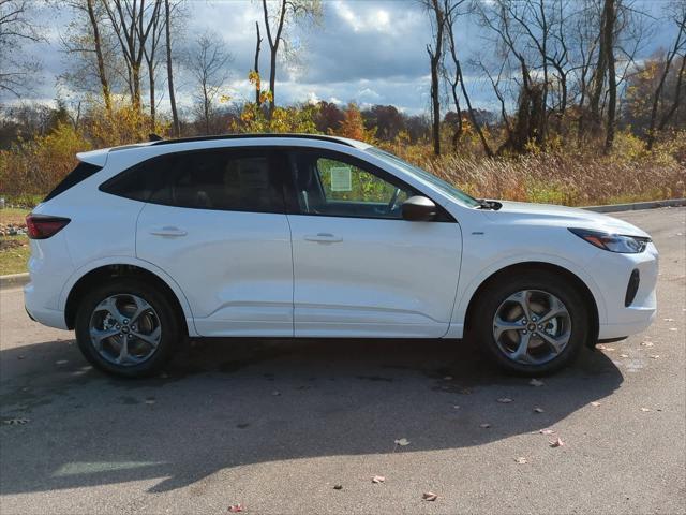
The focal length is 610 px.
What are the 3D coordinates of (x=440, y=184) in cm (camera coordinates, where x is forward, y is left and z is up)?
(484, -77, 59)

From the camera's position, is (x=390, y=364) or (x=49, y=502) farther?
(x=390, y=364)

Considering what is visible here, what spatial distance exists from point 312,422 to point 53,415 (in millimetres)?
1793

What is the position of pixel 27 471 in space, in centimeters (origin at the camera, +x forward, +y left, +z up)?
(338, 176, -119)

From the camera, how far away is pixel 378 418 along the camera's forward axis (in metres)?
3.91

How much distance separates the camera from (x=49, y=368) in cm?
509

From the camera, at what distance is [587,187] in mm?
16984

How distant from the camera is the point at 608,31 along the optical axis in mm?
27797

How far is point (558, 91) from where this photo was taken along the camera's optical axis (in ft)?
108

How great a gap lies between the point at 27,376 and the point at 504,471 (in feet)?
12.5

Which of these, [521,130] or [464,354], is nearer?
[464,354]

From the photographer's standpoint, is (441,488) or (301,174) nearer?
(441,488)

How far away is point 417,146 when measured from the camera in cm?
3284

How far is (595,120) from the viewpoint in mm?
27766

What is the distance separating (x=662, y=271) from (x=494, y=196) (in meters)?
7.06

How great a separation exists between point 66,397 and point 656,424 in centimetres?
401

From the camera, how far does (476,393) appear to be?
4297mm

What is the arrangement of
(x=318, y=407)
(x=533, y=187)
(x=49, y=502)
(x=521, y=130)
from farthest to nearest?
(x=521, y=130) > (x=533, y=187) > (x=318, y=407) > (x=49, y=502)

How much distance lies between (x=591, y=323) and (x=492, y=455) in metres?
1.54

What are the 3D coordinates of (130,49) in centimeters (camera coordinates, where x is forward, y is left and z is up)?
(3678, 1289, 1257)

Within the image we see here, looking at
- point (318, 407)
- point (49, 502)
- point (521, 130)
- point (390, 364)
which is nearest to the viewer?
point (49, 502)

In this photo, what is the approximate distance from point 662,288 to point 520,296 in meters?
3.95

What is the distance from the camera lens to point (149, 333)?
466cm
